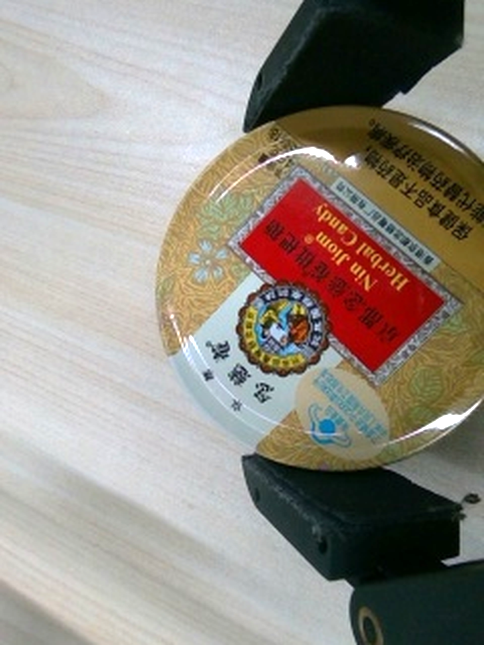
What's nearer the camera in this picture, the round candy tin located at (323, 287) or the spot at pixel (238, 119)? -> round candy tin located at (323, 287)
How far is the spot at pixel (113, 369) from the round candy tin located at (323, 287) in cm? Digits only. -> 7.7
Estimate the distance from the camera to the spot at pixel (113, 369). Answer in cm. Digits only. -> 13.0
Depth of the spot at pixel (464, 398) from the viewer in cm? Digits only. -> 7.2
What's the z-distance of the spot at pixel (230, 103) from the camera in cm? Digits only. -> 12.8
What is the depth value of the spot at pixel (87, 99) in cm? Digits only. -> 14.1
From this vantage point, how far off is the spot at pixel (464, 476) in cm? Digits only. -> 10.3
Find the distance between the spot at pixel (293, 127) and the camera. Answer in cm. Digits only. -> 8.2
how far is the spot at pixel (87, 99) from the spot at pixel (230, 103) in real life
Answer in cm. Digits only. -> 4.9
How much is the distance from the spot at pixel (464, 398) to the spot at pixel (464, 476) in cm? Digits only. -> 4.3
